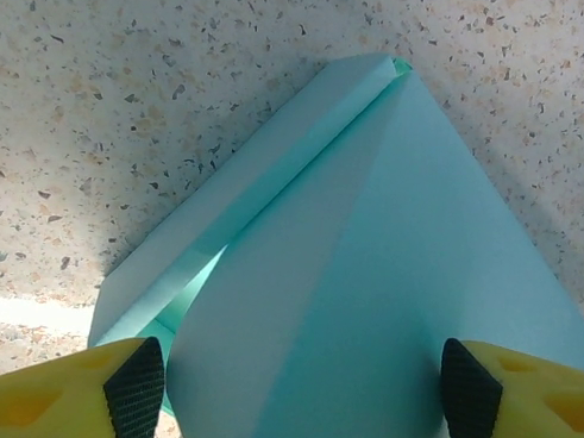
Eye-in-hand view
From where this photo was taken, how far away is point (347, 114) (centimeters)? 11.1 centimetres.
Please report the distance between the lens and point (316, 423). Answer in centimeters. 7.7 centimetres.
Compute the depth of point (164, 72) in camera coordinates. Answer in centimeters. 13.3 centimetres.
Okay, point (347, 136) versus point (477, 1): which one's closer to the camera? Point (347, 136).
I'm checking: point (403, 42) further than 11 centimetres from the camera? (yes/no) Yes.
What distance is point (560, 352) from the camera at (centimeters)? 14.0 centimetres.
